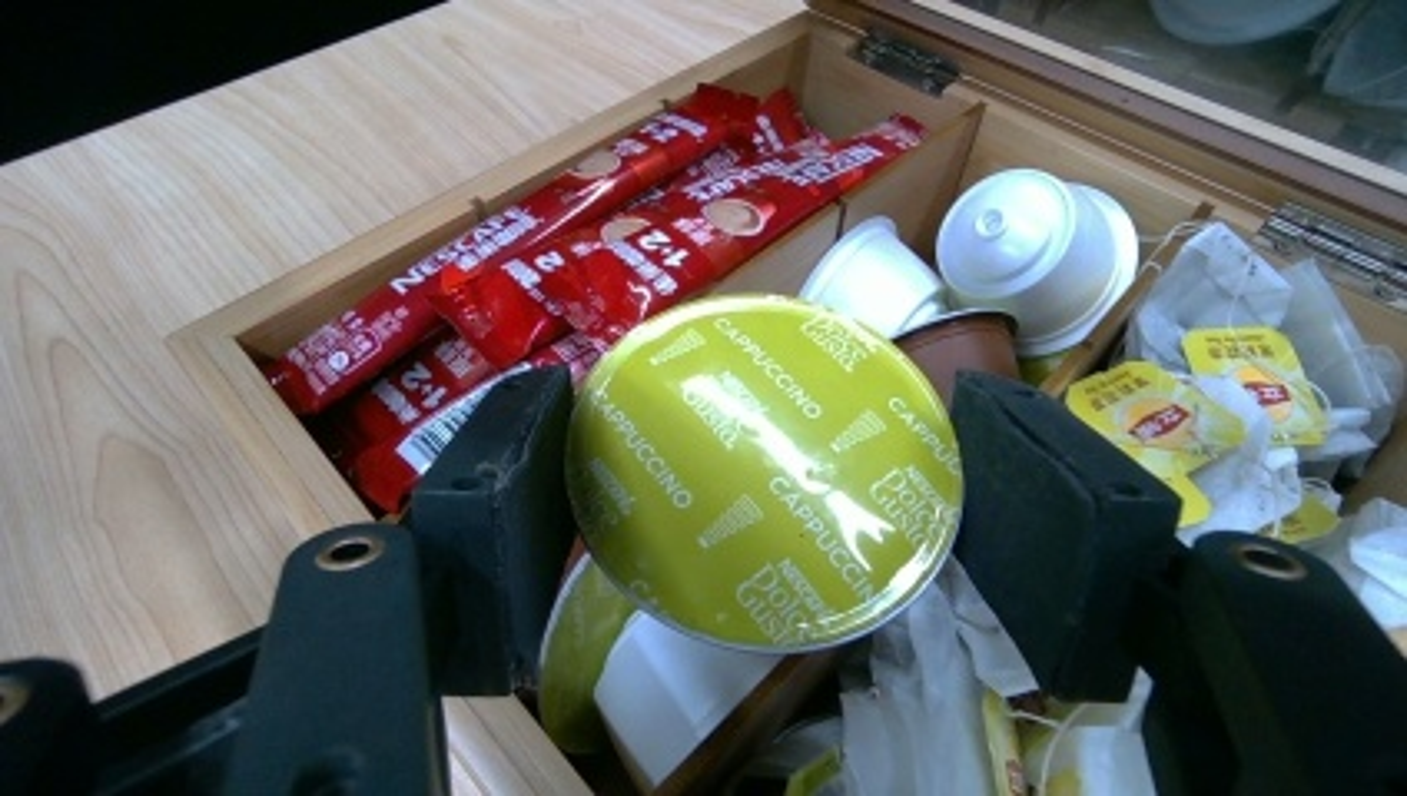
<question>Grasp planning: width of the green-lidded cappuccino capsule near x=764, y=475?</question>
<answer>4.6 centimeters.</answer>
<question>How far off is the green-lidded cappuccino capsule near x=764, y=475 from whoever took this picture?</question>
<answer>7.9 centimeters.</answer>
